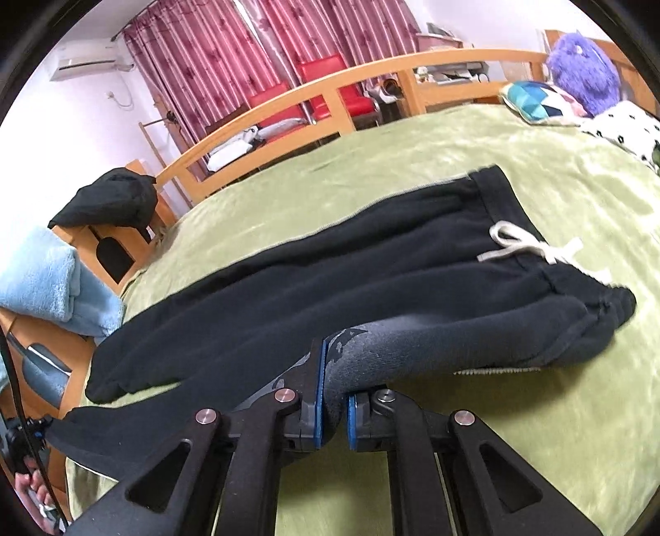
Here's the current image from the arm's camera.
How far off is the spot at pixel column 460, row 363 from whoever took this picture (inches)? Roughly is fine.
roughly 4 in
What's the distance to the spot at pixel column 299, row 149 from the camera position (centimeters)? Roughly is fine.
roughly 84 cm
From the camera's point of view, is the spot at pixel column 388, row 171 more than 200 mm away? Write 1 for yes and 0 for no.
1
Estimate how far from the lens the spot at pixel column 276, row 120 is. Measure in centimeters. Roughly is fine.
roughly 163 cm
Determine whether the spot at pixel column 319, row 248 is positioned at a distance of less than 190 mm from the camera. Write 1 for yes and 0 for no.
0
